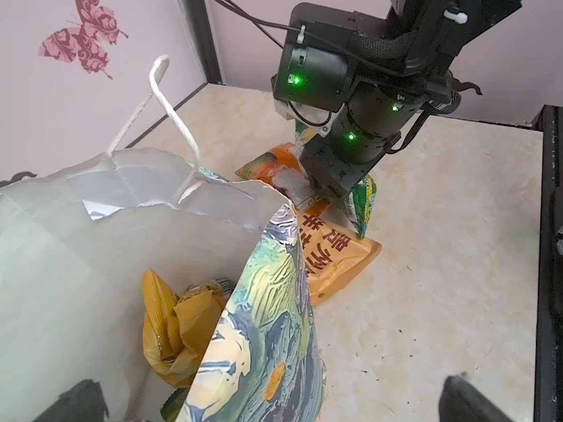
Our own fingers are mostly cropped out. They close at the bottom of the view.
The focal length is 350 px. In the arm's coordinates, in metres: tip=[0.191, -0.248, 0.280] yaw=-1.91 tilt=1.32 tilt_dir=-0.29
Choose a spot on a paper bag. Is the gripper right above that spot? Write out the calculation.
Paper bag: at (248, 363)
Where the gripper would land: below the picture
Gap right in the picture ≈ -0.012 m
Gap up in the picture ≈ 0.029 m
Picture right, in the arm's axes = (cos(yaw), sin(yaw)) = (cos(-1.91), sin(-1.91)) = (-0.333, -0.943)
Picture up, in the arm's axes = (-sin(yaw), cos(yaw)) = (0.943, -0.333)
Move = gap right × picture right + gap up × picture up = -0.012 × (-0.333, -0.943) + 0.029 × (0.943, -0.333) = (0.031, 0.002) m
Target = tip + move = (0.191, -0.248) + (0.031, 0.002) = (0.222, -0.246) m
Distance to move = √(0.031² + 0.002²) = 0.031 m
Lined up (within 0.02 m)? 0.031 ≥ 0.02, so no
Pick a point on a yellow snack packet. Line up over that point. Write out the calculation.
Yellow snack packet: at (173, 331)
Where the gripper would land: below the picture
Gap right in the picture ≈ -0.097 m
Gap up in the picture ≈ 0.109 m
Picture right, in the arm's axes = (cos(yaw), sin(yaw)) = (cos(-1.91), sin(-1.91)) = (-0.333, -0.943)
Picture up, in the arm's axes = (-sin(yaw), cos(yaw)) = (0.943, -0.333)
Move = gap right × picture right + gap up × picture up = -0.097 × (-0.333, -0.943) + 0.109 × (0.943, -0.333) = (0.135, 0.055) m
Target = tip + move = (0.191, -0.248) + (0.135, 0.055) = (0.326, -0.193) m
Distance to move = √(0.135² + 0.055²) = 0.146 m
Lined up already (within 0.02 m)? 0.146 ≥ 0.02, so no
